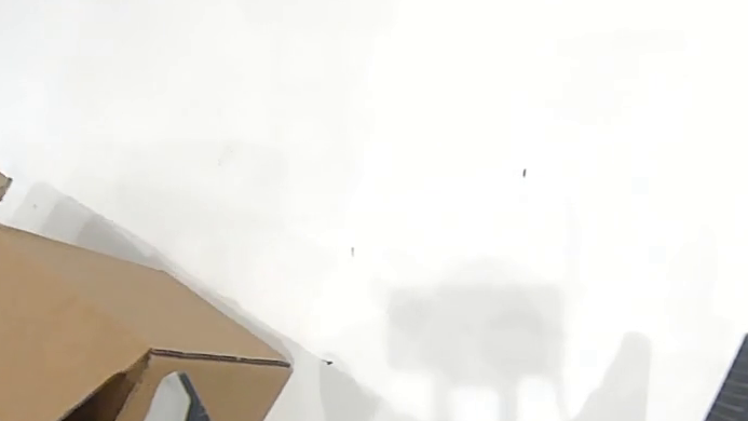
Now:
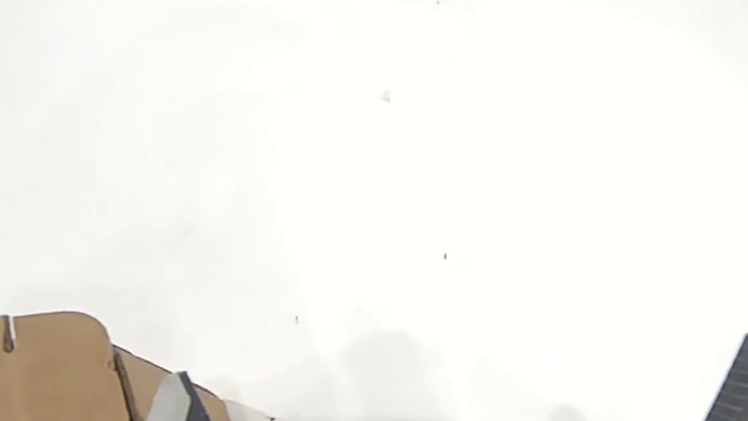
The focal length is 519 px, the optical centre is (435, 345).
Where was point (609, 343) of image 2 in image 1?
[709, 263]
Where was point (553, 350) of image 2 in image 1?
[637, 271]
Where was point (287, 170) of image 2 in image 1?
[324, 52]
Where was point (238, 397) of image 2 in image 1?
[282, 325]
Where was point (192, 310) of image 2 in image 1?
[231, 229]
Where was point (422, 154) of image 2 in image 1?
[484, 19]
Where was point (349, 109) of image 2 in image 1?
out of view
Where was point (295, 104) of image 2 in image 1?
out of view
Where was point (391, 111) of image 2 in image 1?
out of view
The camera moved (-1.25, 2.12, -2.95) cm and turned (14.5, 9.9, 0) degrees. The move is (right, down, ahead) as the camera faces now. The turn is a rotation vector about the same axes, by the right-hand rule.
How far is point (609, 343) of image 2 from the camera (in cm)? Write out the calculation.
Match in image 1: (709, 263)
Lens distortion: small
With the camera's turn undone = (709, 263) rotated by (-14.5, -9.9, 0) degrees = (601, 397)
Parallax in y = 397 − 343 = 54 px
Pixels from centre = 397 − 345 = 52 px
Depth = (focal length × move down − pixels from centre × move ahead) / parallax = (519 × 2.12 − 52 × (-2.95)) / 54 = (1100.28 − (-153.4)) / 54 = 1253.68 / 54 = 23.2 cm
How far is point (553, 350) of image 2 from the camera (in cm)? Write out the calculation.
Match in image 1: (637, 271)
Lens distortion: small
With the camera's turn undone = (637, 271) rotated by (-14.5, -9.9, 0) degrees = (538, 404)
Parallax in y = 404 − 350 = 54 px
Pixels from centre = 404 − 345 = 59 px
Depth = (focal length × move down − pixels from centre × move ahead) / parallax = (519 × 2.12 − 59 × (-2.95)) / 54 = (1100.28 − (-174.05)) / 54 = 1274.33 / 54 = 23.6 cm
